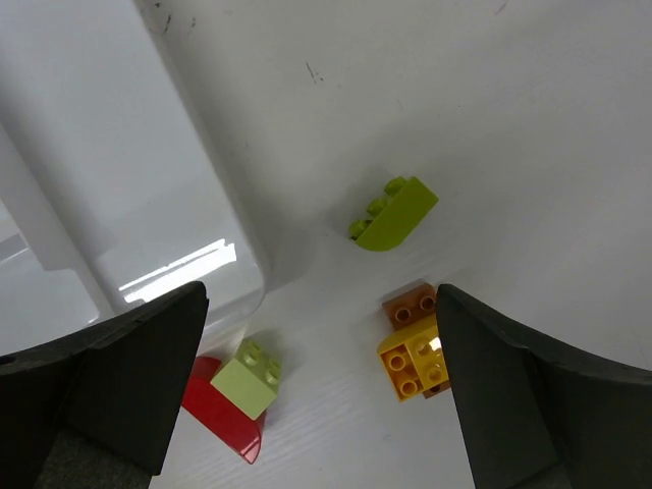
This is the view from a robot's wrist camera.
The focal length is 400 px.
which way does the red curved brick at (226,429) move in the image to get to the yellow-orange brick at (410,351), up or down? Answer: up
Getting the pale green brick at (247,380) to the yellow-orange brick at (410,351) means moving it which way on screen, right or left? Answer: right
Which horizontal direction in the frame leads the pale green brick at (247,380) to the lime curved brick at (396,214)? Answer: right
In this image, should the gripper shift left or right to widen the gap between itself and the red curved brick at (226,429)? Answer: right
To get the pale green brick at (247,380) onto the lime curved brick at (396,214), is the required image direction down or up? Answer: up
